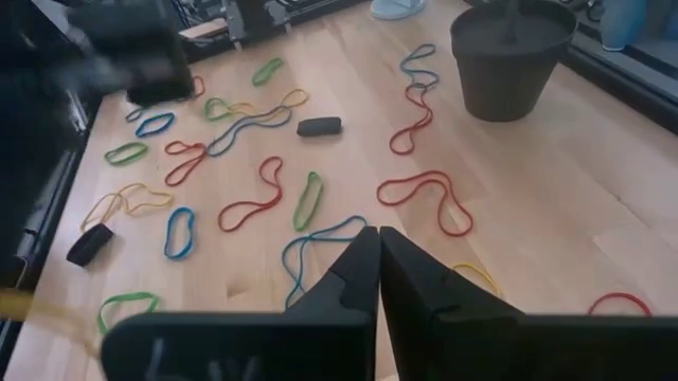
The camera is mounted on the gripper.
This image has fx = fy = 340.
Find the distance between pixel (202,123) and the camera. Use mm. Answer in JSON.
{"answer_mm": 546}

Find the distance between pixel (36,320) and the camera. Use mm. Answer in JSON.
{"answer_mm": 372}

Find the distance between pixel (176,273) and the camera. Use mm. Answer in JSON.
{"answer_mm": 370}

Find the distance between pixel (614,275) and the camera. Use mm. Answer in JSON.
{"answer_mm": 274}

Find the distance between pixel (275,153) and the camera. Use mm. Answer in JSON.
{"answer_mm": 460}

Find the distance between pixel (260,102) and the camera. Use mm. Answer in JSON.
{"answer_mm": 548}

